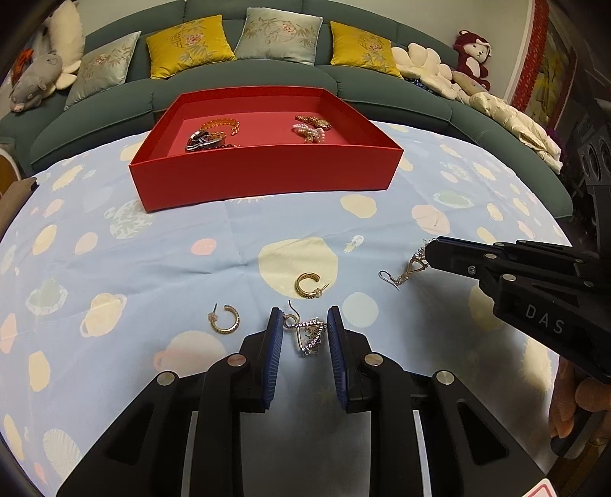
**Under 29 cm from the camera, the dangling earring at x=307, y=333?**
Yes

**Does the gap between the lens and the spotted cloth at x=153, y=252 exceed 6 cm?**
Yes

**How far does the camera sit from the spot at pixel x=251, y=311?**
Estimated at 13.5 cm.

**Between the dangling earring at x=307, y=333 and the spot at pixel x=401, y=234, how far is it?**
Just about 12.0 cm.

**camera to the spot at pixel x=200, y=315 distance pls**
Looks like 12.8 cm.

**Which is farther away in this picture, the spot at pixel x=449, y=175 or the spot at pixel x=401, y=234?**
the spot at pixel x=449, y=175

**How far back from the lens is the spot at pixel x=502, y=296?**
I'd estimate 7.4 cm.

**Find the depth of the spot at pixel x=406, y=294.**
That's 15.6 cm.

